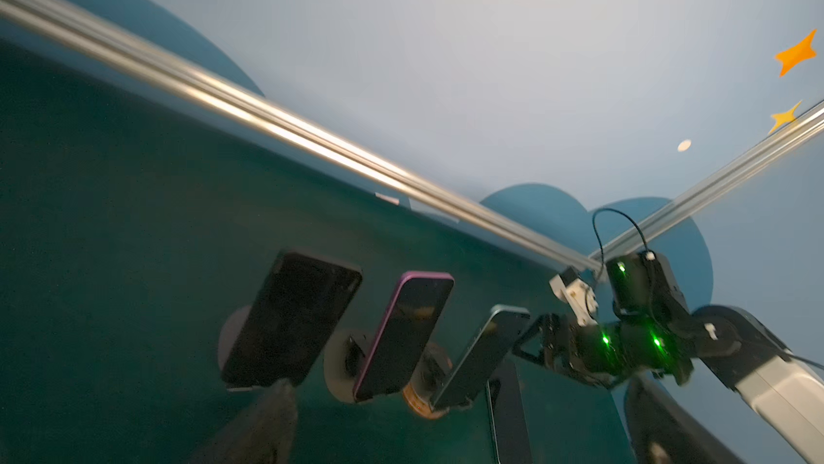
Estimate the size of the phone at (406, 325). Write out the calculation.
Physical size: about 14.2 cm
Endpoints: (375, 395), (430, 272)
Size in the image = sqrt((430 - 375)^2 + (395 - 272)^2) = 135 px
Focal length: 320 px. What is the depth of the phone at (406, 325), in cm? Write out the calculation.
Distance = focal length * physical size / size in the image = 320 * 14.2 / 135 = 33.7 cm
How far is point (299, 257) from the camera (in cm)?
25.4
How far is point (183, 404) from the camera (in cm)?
28.4
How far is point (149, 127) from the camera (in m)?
0.40
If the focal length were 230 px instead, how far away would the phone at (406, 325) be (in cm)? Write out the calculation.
Distance = focal length * physical size / size in the image = 230 * 14.2 / 135 = 24.2 cm
